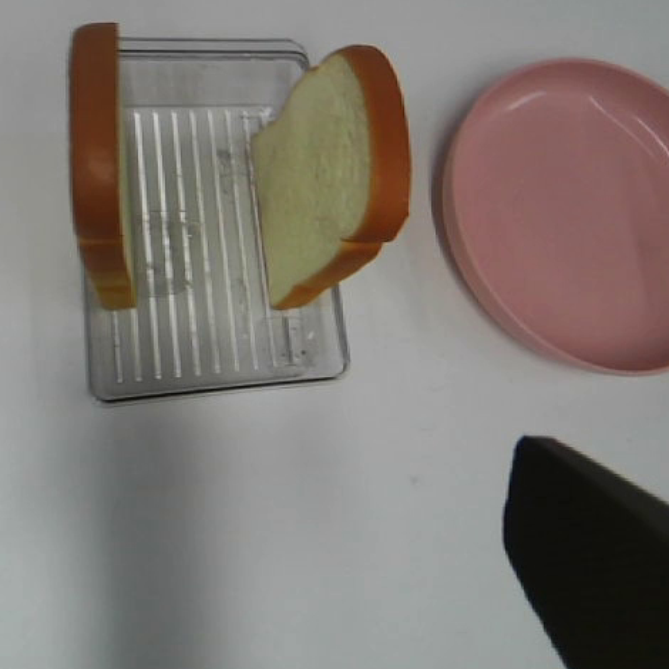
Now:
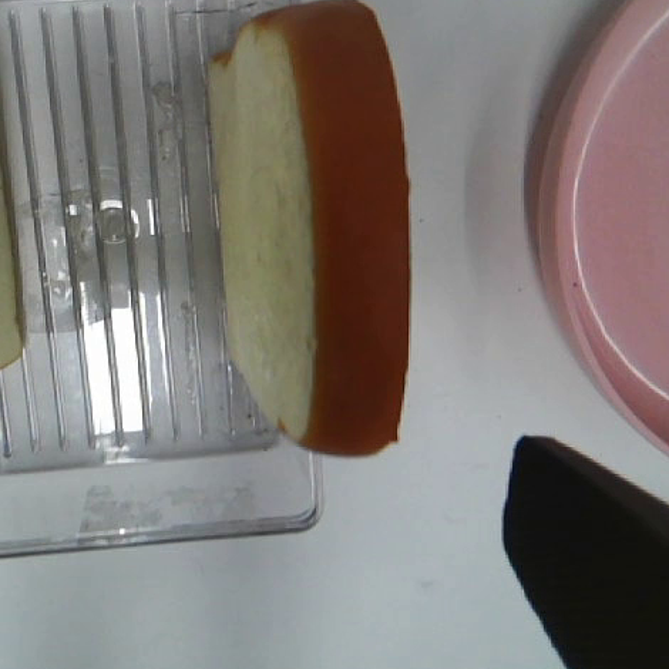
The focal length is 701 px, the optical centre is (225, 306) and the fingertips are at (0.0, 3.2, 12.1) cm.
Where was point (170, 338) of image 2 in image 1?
[230, 300]
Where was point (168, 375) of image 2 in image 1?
[229, 325]
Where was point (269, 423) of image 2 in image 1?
[297, 359]
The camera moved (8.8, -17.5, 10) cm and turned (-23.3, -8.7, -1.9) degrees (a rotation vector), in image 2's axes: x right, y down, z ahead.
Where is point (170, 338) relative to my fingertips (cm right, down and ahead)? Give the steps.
Match in image 1: (230, 300)
Lens distortion: small
Corrected for the turn = (230, 300) rotated by (23.3, 8.7, 1.9) degrees = (350, -4)
Shift in y = -4 − 338 = -342 px
Pixels from centre = -4 − 306 = -310 px
Depth = (focal length × move down − pixels from centre × move ahead) ÷ shift = (701 × (-17.5) − (-310) × 10) ÷ (-342) = (-12267.5 − (-3100)) ÷ (-342) = -9167.5 ÷ (-342) = 26.8 cm
Right of the camera = (x − centre x) × depth ÷ focal length = (170 − 225) × 26.8 ÷ 701 = -2.1 cm
Down from the camera = (y − centre y) × depth ÷ focal length = (338 − 306) × 26.8 ÷ 701 = 1.2 cm
From the fingertips = (right, down, depth) − fingertips = (-2.1, 1.2, 26.8) − (0.0, 3.2, 12.1) = (-2.1, -2.0, 14.7) cm
Is that point where the fingertips would close? no
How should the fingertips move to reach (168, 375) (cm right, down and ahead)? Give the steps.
Match in image 1: (229, 325)
Lens distortion: small
Corrected for the turn = (229, 325) rotated by (23.3, 8.7, 1.9) degrees = (347, 26)
Shift in y = 26 − 375 = -349 px
Pixels from centre = 26 − 306 = -280 px
Depth = (focal length × move down − pixels from centre × move ahead) ÷ shift = (701 × (-17.5) − (-280) × 10) ÷ (-349) = (-12267.5 − (-2800)) ÷ (-349) = -9467.5 ÷ (-349) = 27.1 cm
Right of the camera = (x − centre x) × depth ÷ focal length = (168 − 225) × 27.1 ÷ 701 = -2.2 cm
Down from the camera = (y − centre y) × depth ÷ focal length = (375 − 306) × 27.1 ÷ 701 = 2.7 cm
From the fingertips = (right, down, depth) − fingertips = (-2.2, 2.7, 27.1) − (0.0, 3.2, 12.1) = (-2.2, -0.5, 15.0) cm
Is that point where the fingertips would close? no
